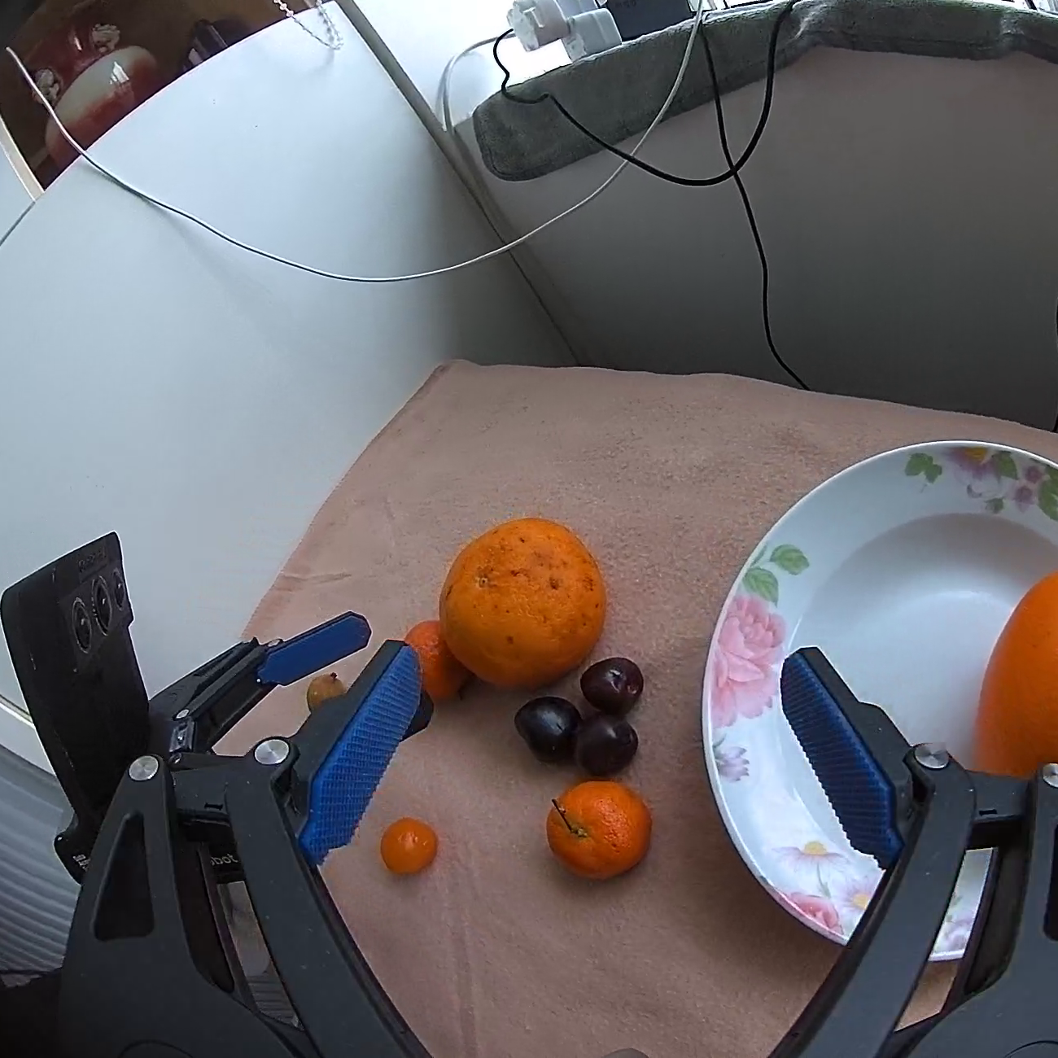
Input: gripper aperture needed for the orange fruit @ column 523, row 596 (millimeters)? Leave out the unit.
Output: 72
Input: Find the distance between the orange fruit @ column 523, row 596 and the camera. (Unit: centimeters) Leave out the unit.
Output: 18.9
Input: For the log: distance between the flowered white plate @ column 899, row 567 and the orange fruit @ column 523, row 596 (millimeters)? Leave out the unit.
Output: 145
